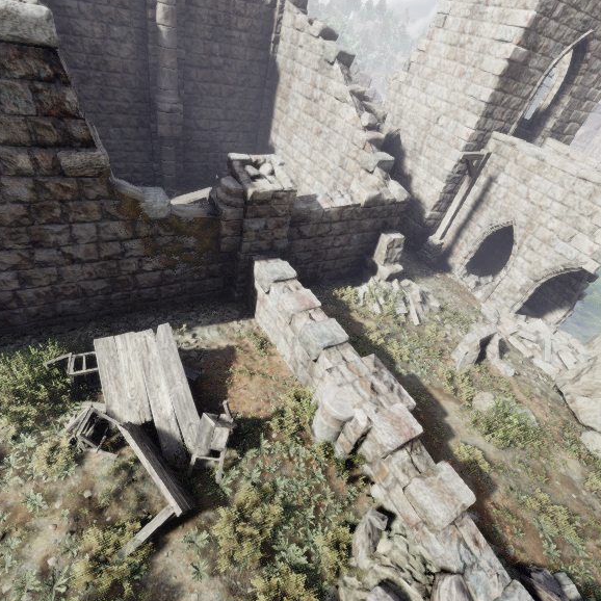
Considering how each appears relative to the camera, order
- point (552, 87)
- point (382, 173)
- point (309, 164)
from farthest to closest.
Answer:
point (552, 87)
point (309, 164)
point (382, 173)

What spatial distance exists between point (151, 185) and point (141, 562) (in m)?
15.0

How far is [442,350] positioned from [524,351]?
11.1 feet

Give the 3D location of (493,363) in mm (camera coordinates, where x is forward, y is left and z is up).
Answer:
(9816, -5631, -1854)

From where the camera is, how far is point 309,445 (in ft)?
21.2

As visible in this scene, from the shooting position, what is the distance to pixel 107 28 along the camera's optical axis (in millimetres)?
11828

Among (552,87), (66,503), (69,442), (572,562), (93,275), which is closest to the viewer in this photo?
(66,503)

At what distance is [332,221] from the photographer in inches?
397

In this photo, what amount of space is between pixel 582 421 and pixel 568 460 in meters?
1.31

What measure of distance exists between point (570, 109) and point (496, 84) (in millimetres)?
4523

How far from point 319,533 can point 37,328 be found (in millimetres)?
7438

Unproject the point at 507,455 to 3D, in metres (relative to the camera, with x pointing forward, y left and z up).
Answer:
(7.33, -4.55, -3.43)

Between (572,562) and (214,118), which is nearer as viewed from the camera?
(572,562)

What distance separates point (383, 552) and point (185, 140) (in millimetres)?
16613

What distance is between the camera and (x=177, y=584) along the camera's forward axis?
444 centimetres

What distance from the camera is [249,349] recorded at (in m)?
8.31

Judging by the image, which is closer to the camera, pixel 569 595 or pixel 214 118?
pixel 569 595

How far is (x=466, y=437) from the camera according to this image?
7.50 meters

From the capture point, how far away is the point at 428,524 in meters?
4.95

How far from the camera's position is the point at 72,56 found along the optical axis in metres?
11.8

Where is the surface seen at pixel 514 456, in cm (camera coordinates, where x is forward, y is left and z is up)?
(727, -465, -342)

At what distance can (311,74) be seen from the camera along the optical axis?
1301cm

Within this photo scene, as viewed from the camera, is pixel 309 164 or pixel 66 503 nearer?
pixel 66 503
